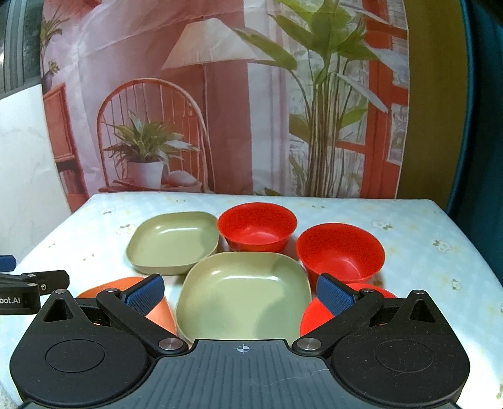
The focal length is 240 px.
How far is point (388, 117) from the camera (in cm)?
43.6
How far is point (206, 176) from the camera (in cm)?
64.4
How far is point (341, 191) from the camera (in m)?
0.560
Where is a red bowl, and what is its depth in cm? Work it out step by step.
Pixel: (257, 226)
Edge pixels: (217, 225), (295, 228)
Apparent size = sqrt((295 - 217)^2 + (228 - 225)^2) = 78 px
True size: about 11.5 cm
Depth = focal length * true size / apparent size = 240 * 11.5 / 78 = 35.4 cm
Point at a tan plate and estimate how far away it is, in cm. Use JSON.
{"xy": [168, 243], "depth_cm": 38.3}
